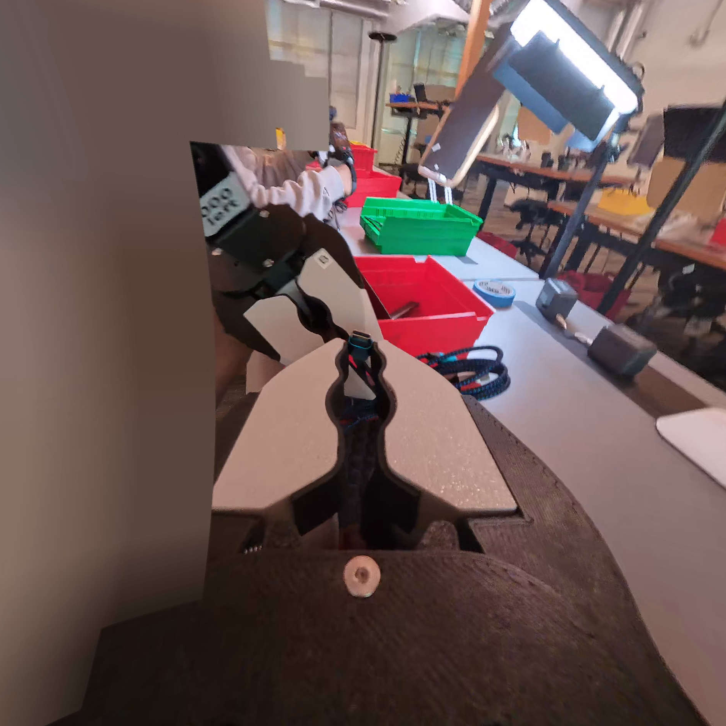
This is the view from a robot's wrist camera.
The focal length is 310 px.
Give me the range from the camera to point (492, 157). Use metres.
2.499 metres.
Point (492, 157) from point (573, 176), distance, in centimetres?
77.5 centimetres.
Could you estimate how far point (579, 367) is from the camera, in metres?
0.535 metres.
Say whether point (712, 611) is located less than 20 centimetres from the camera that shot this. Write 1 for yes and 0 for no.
0
